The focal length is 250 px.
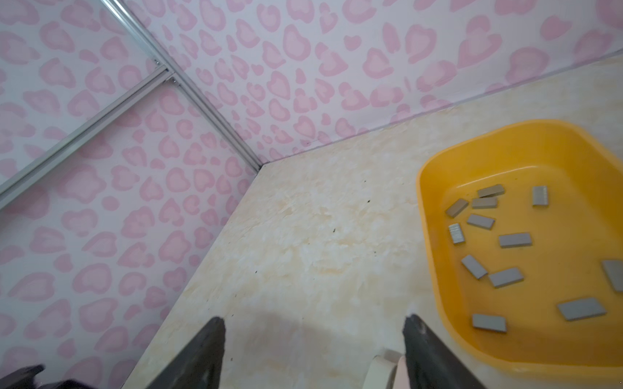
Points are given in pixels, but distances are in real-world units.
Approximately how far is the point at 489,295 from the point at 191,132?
83.2cm

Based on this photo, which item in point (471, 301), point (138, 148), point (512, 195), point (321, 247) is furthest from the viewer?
point (138, 148)

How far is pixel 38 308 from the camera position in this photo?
1.702 ft

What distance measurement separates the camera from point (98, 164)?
23.99 inches

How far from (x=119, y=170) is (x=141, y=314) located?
0.358 m

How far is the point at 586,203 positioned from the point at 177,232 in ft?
2.756

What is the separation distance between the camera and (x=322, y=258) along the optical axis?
43.1 cm

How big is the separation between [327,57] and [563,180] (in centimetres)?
46.3

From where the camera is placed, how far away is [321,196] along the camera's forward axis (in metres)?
0.552

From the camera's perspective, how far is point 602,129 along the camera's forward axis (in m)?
0.296

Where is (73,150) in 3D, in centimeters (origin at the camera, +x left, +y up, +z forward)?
(53.4, 9.4, 54.7)

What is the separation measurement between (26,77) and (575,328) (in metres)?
0.964

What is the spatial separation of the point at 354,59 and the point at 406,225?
1.186 feet

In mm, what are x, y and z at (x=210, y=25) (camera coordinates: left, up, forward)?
(255, 399, 607)

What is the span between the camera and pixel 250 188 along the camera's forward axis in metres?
0.818

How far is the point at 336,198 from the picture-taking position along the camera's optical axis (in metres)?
0.514

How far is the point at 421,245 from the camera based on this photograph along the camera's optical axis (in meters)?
0.339

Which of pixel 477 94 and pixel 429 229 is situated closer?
pixel 429 229

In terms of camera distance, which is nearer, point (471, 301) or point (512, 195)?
point (471, 301)

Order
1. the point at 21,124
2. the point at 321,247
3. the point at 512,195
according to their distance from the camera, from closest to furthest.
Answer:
the point at 512,195, the point at 321,247, the point at 21,124

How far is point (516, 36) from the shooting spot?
401 millimetres

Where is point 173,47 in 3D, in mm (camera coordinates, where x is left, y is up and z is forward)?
(399, 399, 701)

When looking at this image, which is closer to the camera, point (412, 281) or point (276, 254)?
point (412, 281)
